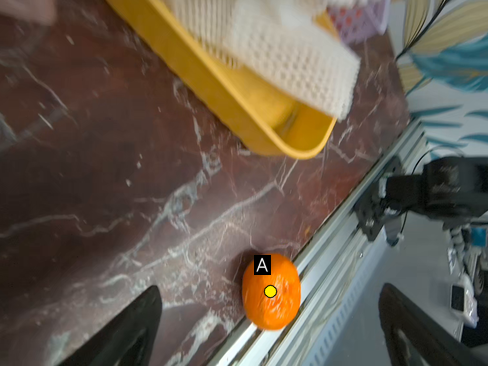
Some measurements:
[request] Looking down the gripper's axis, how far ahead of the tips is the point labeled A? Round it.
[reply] 7 centimeters
